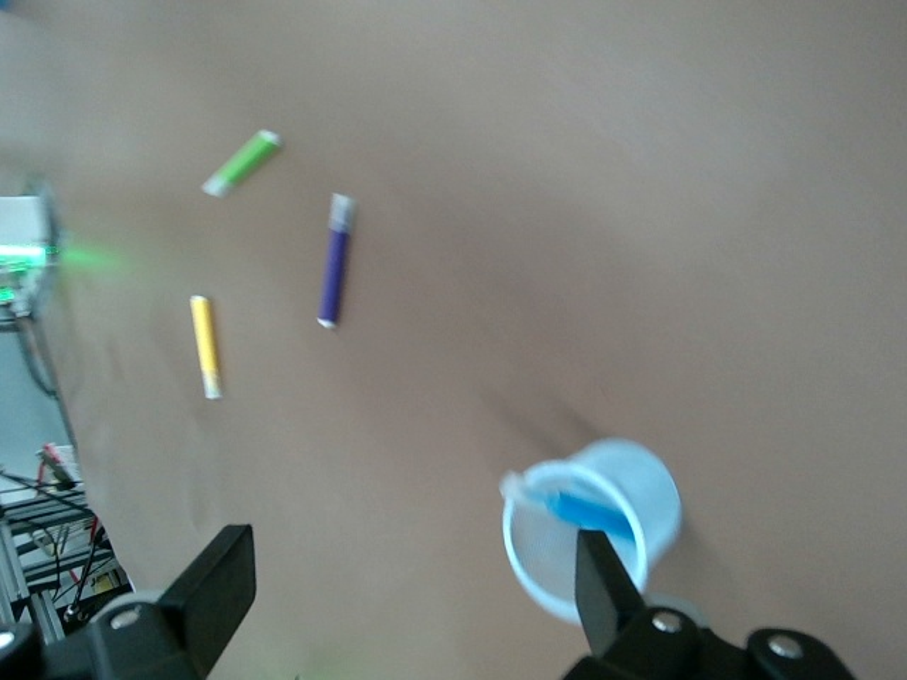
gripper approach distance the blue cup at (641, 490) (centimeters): 17.0
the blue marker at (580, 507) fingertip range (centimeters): 20.4
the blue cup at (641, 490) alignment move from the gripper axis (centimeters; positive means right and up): [12.7, -5.3]
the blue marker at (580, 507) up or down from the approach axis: down
